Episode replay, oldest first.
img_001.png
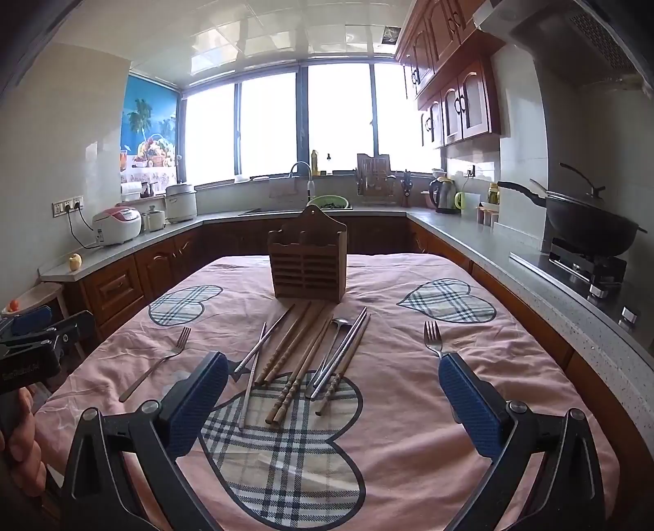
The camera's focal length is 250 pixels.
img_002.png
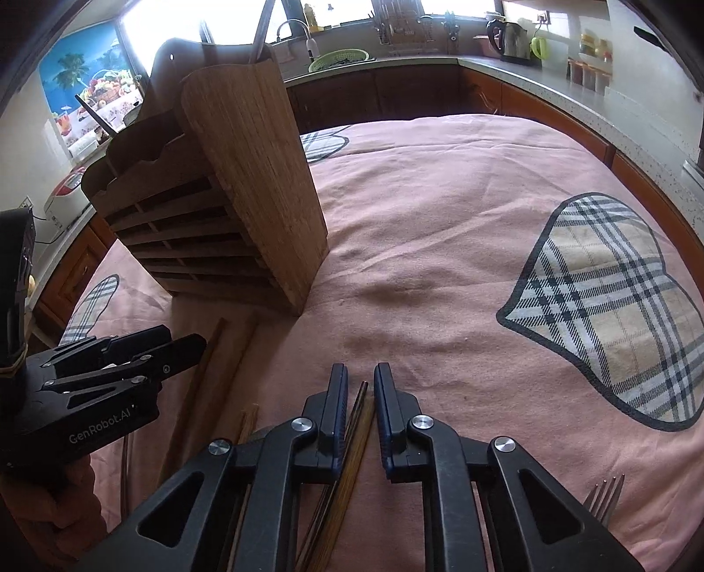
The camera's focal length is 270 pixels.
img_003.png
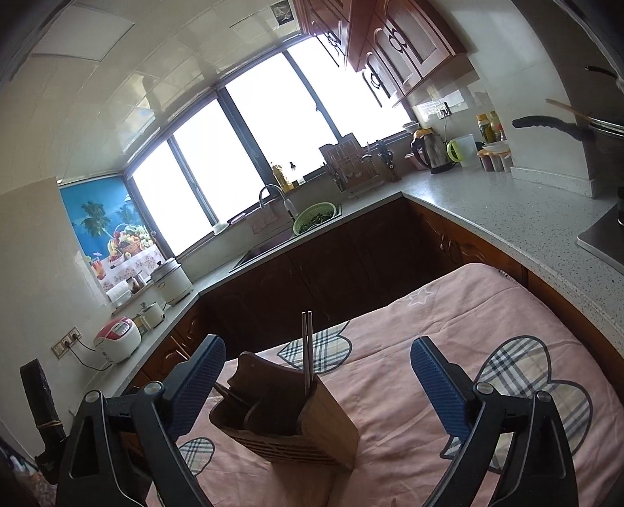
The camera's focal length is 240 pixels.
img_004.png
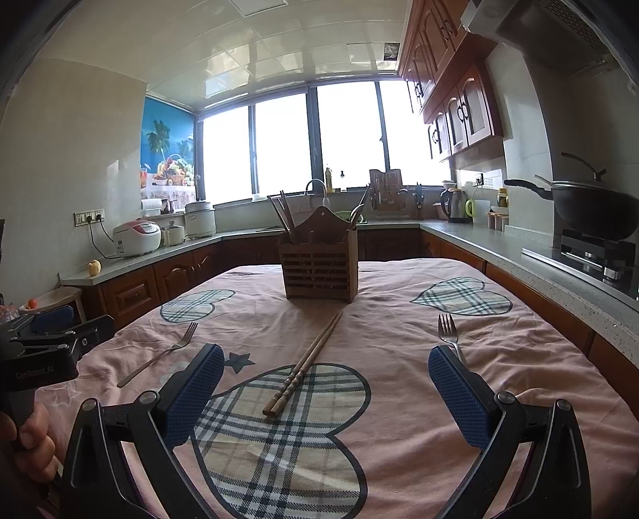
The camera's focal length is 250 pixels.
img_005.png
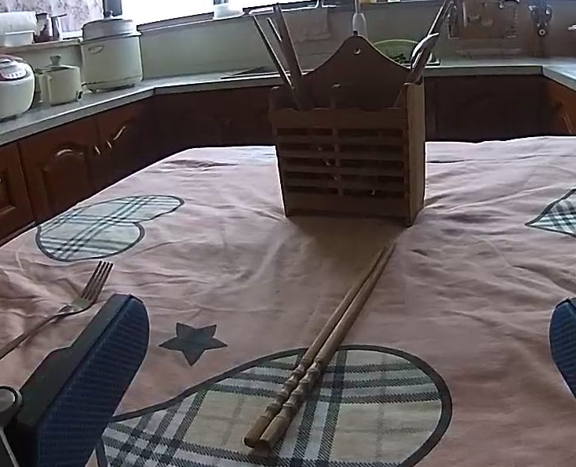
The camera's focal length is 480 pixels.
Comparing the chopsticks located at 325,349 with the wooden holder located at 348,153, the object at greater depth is the wooden holder.
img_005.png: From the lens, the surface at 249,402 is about 0.249 metres away.
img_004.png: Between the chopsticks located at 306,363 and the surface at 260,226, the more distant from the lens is the surface at 260,226.
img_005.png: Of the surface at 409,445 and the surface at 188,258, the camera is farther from the surface at 188,258.
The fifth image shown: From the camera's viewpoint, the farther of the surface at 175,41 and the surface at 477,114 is the surface at 175,41.
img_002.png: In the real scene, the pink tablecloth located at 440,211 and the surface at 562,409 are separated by 0.142 metres, point to point.
